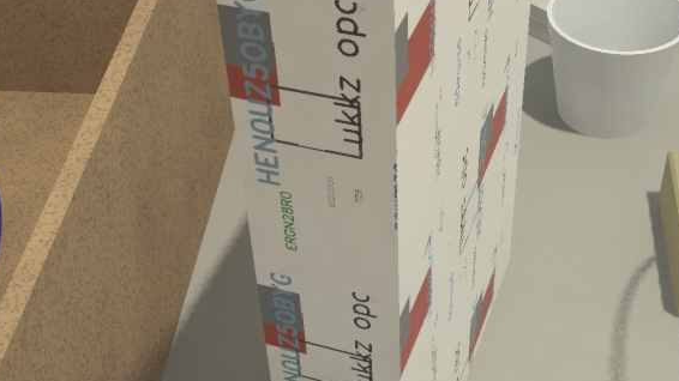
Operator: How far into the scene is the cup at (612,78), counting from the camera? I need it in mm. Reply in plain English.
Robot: The range from the camera to the cup at (612,78) is 679 millimetres.
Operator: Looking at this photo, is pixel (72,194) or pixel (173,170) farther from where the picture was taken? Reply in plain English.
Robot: Depth comparison of pixel (72,194) and pixel (173,170): the farther is pixel (173,170).
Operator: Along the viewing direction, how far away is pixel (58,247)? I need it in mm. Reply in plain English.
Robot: The camera sees pixel (58,247) at a depth of 435 millimetres.
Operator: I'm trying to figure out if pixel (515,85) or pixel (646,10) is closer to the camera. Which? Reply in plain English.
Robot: Pixel (515,85) and pixel (646,10) differ in depth, and the closer of them is pixel (515,85).
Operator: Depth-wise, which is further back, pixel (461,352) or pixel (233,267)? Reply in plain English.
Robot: Of pixel (461,352) and pixel (233,267), the one with the larger depth is pixel (233,267).
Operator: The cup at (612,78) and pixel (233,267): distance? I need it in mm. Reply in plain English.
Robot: A straight line from the cup at (612,78) to pixel (233,267) would be 258 millimetres long.
